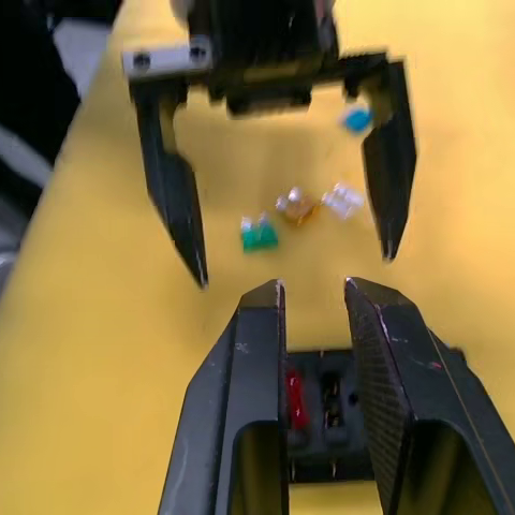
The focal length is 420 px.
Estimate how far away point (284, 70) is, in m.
0.146
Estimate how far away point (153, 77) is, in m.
0.135
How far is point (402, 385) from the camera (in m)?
0.063
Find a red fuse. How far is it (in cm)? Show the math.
Location: (295, 399)
Opposite edges: (291, 370), (301, 429)
Size in pixels = sqrt((301 - 291)^2 + (429 - 370)^2) = 60 px
True size: about 2.1 cm
Depth = focal length * true size / size in pixels = 420 * 2.1 / 60 = 14.7 cm
